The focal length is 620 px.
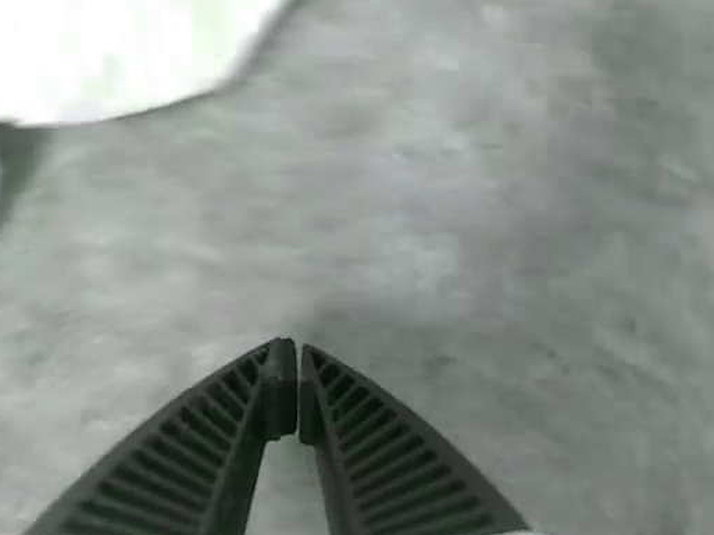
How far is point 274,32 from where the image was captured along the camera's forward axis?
0.468ft

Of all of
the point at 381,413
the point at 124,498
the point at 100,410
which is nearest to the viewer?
the point at 124,498

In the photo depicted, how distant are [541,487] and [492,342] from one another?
32mm

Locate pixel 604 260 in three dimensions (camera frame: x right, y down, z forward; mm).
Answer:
(55, -2, 142)

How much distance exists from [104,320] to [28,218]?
28mm

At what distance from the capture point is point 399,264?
13.9cm

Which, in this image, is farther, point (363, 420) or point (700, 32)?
point (700, 32)

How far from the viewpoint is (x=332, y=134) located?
141 millimetres

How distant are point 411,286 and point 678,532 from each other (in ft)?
0.26

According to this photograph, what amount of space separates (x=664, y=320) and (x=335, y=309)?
0.240 ft

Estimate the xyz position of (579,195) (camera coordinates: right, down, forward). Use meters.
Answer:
(0.050, -0.016, 0.143)

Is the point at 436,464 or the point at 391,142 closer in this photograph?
the point at 436,464

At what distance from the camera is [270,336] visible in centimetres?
13.7

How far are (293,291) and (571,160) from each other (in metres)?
0.07

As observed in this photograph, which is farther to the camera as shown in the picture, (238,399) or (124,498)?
(238,399)

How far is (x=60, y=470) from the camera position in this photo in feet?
0.44

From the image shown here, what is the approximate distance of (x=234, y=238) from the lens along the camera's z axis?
0.454 feet

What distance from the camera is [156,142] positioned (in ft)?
0.46

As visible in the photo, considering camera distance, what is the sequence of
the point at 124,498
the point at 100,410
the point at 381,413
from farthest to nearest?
the point at 100,410
the point at 381,413
the point at 124,498

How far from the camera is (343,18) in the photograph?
14.4 cm

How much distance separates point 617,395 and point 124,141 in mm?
123

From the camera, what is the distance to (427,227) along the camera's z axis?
141 millimetres

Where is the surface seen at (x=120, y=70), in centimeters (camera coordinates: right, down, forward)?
(-5.2, -4.4, 13.6)
